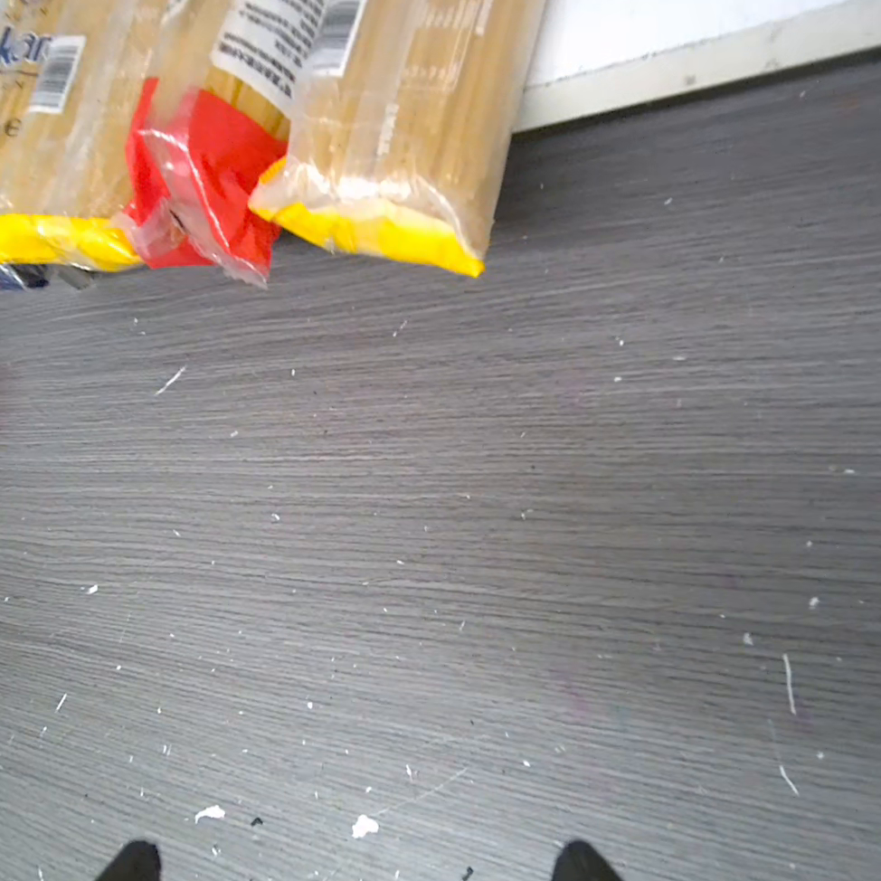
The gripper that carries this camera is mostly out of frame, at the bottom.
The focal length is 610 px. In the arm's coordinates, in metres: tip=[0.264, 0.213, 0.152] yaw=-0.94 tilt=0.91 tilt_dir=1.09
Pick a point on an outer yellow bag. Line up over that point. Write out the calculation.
Outer yellow bag: at (383, 184)
Spot straight below the gripper: (551, 795)
Gap right in the image ≈ -0.012 m
Gap up in the image ≈ 0.167 m
Image right, in the arm's axes = (cos(yaw), sin(yaw)) = (cos(-0.94), sin(-0.94)) = (0.590, -0.808)
Image up, in the arm's axes = (-sin(yaw), cos(yaw)) = (0.808, 0.590)
Move = gap right × image right + gap up × image up = -0.012 × (0.590, -0.808) + 0.167 × (0.808, 0.590) = (0.128, 0.108) m
New position = tip + move = (0.264, 0.213) + (0.128, 0.108) = (0.392, 0.321) m
Distance to move = √(0.128² + 0.108²) = 0.167 m
Lined up already (within 0.02 m)? 0.167 ≥ 0.02, so no
